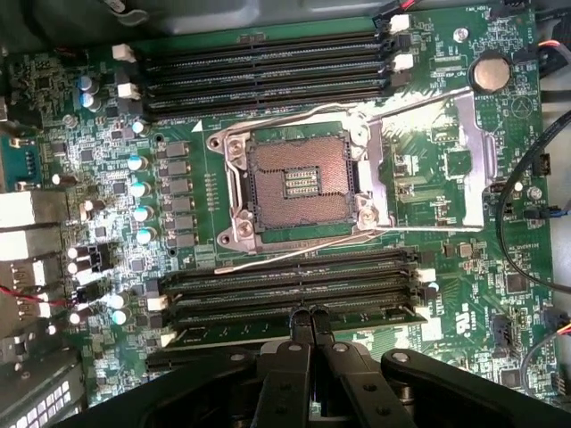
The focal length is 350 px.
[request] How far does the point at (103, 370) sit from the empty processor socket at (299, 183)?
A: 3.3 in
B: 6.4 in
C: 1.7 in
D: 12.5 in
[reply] B
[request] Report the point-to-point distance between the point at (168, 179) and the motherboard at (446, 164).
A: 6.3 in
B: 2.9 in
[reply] A
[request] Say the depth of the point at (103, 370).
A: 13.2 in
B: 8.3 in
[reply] B
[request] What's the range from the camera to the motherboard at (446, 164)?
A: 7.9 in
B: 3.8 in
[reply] A
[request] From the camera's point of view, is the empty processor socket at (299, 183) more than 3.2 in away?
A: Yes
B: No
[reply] A
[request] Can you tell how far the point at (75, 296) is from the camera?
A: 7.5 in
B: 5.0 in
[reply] A
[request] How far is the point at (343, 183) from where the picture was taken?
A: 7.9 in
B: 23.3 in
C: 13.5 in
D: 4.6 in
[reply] A
